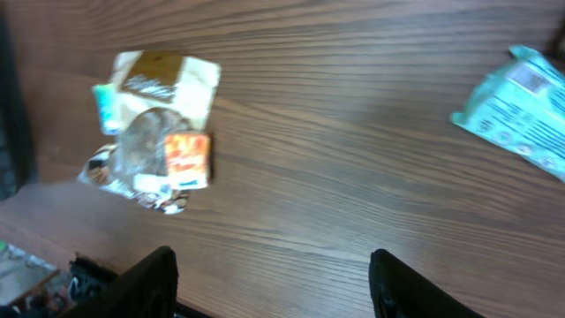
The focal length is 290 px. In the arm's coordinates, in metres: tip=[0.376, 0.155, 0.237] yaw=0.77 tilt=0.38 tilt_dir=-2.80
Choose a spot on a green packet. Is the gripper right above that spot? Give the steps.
Green packet: pixel (513, 114)
Going straight down, the gripper lands at: (356, 133)
Gap right in the picture ≈ 0.131 m
Gap up in the picture ≈ 0.030 m
Picture right, in the arm's axes = (cos(yaw), sin(yaw)) = (cos(0.77), sin(0.77)) = (0.718, 0.696)
Picture up, in the arm's axes = (-sin(yaw), cos(yaw)) = (-0.696, 0.718)
Move = gap right × picture right + gap up × picture up = 0.131 × (0.718, 0.696) + 0.030 × (-0.696, 0.718) = (0.073, 0.113) m
Target = tip + move = (0.376, 0.155) + (0.073, 0.113) = (0.449, 0.268) m
Distance to move = √(0.073² + 0.113²) = 0.135 m
Lined up (within 0.02 m)? 0.135 ≥ 0.02, so no
